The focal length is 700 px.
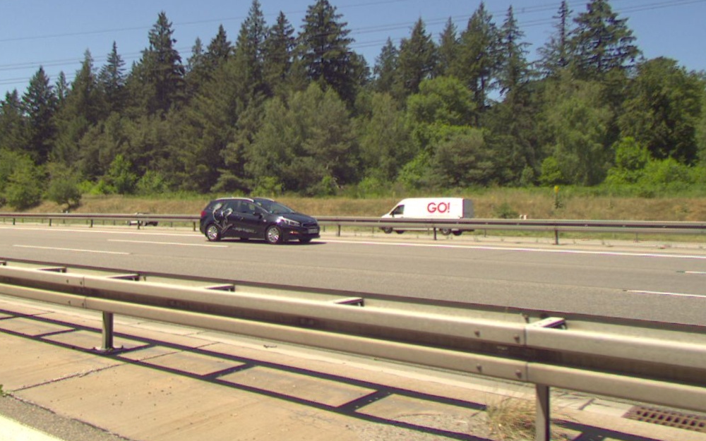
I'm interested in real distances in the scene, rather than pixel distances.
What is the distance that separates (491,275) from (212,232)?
40.9 feet

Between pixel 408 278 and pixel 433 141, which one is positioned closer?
pixel 408 278

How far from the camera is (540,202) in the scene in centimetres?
6040

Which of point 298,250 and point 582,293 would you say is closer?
point 582,293

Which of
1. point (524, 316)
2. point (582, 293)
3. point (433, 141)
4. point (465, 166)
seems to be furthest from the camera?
point (433, 141)

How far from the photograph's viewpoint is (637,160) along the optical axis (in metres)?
78.7

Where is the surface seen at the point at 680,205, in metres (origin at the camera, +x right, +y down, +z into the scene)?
(22.11, -1.11, 54.12)

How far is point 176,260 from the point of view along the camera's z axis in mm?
16645

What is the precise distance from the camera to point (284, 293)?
35.8 ft

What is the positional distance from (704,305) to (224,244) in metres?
15.1

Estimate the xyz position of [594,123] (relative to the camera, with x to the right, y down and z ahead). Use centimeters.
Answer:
(2154, -877, 6993)

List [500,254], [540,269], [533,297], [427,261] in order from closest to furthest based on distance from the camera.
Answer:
[533,297] → [540,269] → [427,261] → [500,254]

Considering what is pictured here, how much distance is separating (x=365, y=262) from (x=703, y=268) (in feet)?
21.2

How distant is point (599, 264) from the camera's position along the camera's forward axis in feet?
52.3

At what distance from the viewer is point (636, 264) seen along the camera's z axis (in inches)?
628

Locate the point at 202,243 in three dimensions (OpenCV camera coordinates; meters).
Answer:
(-5.06, 0.75, 23.37)

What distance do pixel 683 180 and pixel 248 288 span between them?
67.0m

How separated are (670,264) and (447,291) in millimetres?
6930

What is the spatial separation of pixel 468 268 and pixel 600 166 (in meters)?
59.0

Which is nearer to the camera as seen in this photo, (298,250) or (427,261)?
(427,261)

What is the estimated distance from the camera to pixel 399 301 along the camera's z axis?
1002cm

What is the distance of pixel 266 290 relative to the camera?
11.3m

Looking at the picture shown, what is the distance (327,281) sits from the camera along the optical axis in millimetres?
12479
